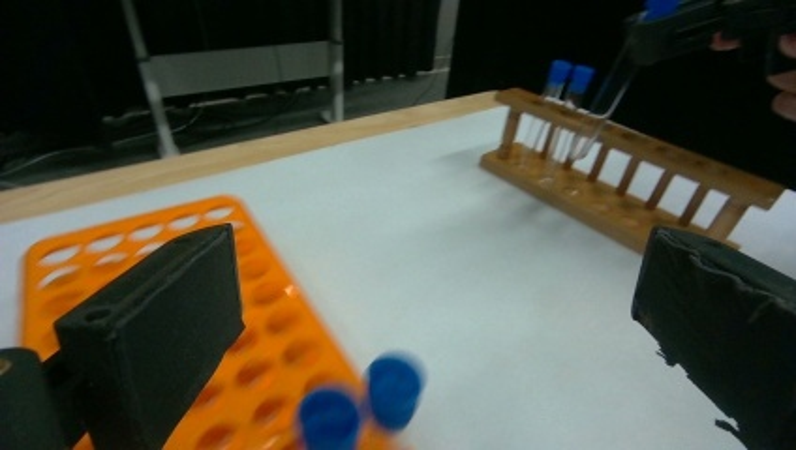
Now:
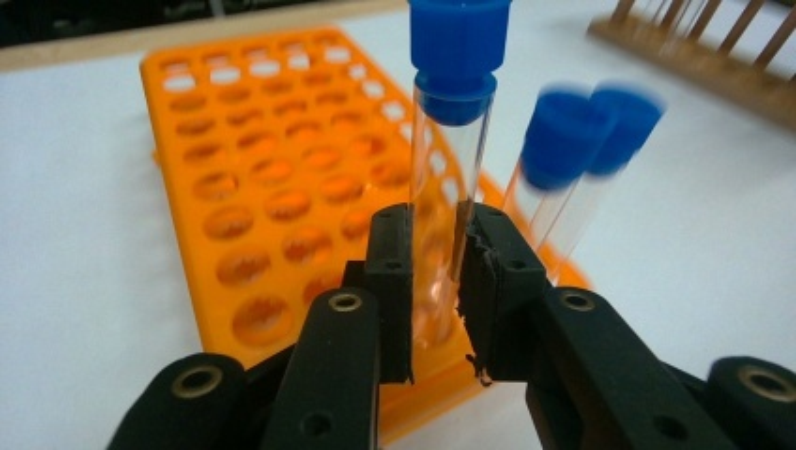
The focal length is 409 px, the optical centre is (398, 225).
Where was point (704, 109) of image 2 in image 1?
[578, 237]
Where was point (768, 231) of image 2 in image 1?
[629, 365]
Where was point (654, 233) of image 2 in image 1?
[528, 379]
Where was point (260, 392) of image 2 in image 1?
on the gripper
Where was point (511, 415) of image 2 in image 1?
out of view
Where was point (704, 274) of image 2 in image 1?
[572, 421]
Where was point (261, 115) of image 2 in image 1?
hidden
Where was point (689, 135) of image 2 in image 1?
[564, 267]
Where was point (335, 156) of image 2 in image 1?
hidden
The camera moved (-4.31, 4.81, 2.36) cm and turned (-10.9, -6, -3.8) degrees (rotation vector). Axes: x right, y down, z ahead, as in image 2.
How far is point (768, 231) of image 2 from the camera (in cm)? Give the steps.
Match in image 1: (629, 365)
Lens distortion: small
Corrected for the turn = (629, 365) rotated by (10.9, 6, 3.8) degrees = (668, 305)
Disparity in x = 668 - 768 = -100 px
Pixels from centre = 668 - 398 = 270 px
Depth = (focal length · move right - pixels from centre · move ahead) / disparity = (409 · (-4.31) - 270 · 2.36) / (-100) = (-1762.79 - 637.2) / (-100) = -2399.99 / (-100) = 24.0 cm
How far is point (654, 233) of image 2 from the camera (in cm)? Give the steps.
Match in image 1: (528, 379)
Lens distortion: small
Corrected for the turn = (528, 379) rotated by (10.9, 6, 3.8) degrees = (561, 309)
Disparity in x = 561 - 654 = -93 px
Pixels from centre = 561 - 398 = 163 px
Depth = (focal length · move right - pixels from centre · move ahead) / disparity = (409 · (-4.31) - 163 · 2.36) / (-93) = (-1762.79 - 384.68) / (-93) = -2147.47 / (-93) = 23.1 cm
